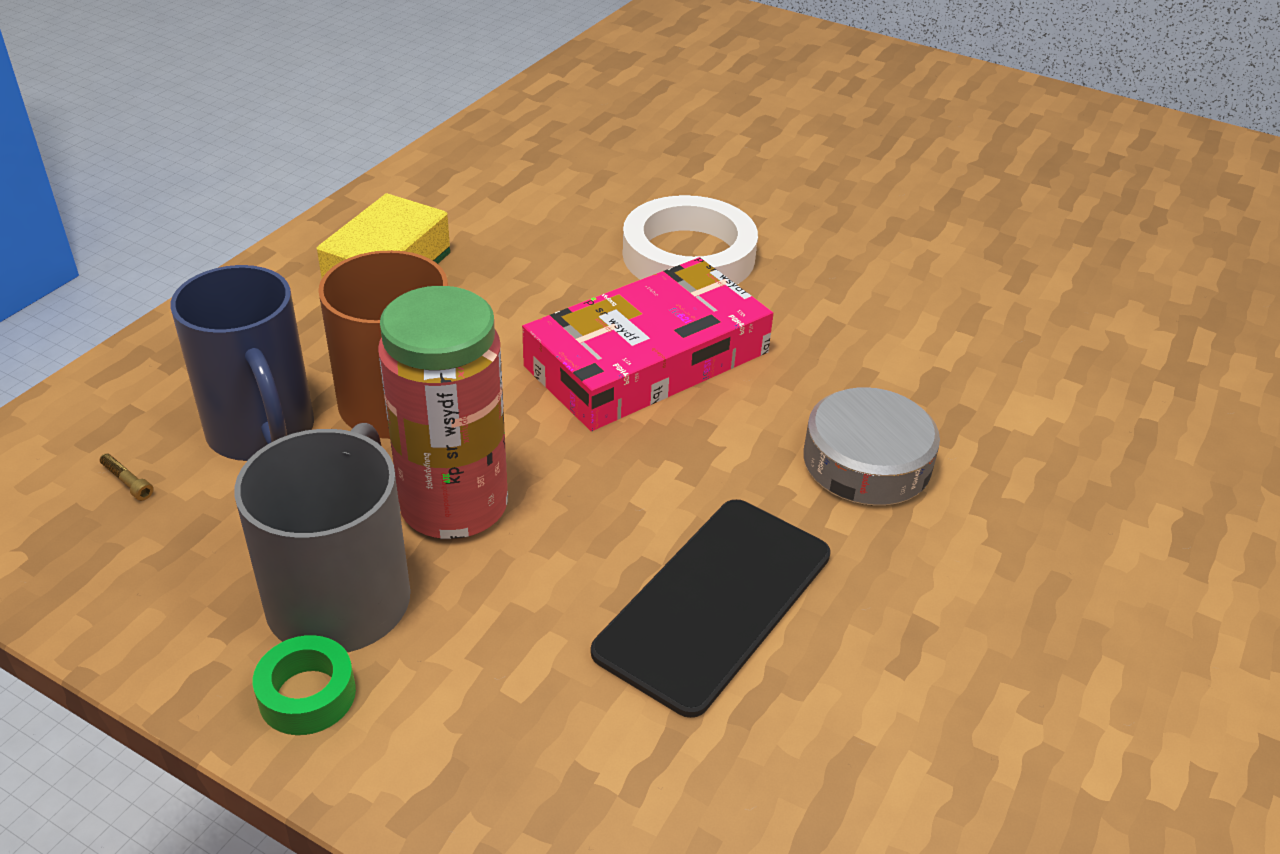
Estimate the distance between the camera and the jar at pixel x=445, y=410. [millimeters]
675
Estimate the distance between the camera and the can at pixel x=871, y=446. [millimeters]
775
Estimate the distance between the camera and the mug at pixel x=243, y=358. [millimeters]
742
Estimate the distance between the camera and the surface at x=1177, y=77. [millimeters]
2683
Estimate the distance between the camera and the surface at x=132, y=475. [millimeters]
768
